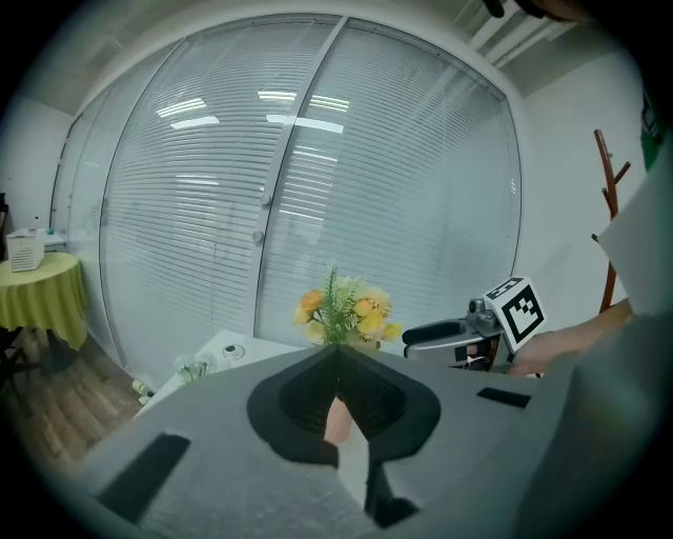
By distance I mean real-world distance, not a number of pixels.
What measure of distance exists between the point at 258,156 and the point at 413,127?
1.796 ft

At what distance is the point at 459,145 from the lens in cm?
45.0

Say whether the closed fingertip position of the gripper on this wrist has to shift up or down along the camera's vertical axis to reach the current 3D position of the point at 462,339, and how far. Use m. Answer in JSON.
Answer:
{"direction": "down", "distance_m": 0.036}

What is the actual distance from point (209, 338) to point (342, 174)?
0.764 metres

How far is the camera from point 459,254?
51.2 cm

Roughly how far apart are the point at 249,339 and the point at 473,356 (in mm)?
574

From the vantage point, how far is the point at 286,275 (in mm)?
480

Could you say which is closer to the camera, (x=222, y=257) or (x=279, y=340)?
(x=222, y=257)

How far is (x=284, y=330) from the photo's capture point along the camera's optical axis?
1.661 ft

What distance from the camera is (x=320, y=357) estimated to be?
0.290 feet

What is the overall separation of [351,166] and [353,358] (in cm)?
51.3

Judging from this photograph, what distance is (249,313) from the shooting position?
46.6 centimetres

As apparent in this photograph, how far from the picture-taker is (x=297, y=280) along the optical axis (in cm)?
48.6

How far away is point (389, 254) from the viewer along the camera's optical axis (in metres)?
0.494

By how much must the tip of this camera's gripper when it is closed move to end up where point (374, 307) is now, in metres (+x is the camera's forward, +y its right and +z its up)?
(0.119, 0.048, -0.007)

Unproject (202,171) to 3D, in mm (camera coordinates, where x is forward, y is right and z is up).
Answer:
(390, -458, 327)

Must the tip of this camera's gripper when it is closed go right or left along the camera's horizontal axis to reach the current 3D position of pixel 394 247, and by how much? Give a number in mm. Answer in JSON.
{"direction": "right", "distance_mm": 176}

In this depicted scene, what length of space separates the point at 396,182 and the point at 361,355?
52.6cm

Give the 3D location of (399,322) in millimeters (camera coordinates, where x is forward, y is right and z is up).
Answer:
(531, 220, -199)

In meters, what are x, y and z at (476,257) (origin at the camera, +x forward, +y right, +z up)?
(0.522, 0.564, 0.040)

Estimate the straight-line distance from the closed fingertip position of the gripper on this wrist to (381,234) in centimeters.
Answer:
42.5

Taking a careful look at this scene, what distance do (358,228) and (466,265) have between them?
1.503ft

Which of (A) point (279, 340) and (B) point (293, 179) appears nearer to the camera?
(B) point (293, 179)

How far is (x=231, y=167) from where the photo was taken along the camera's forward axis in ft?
1.319
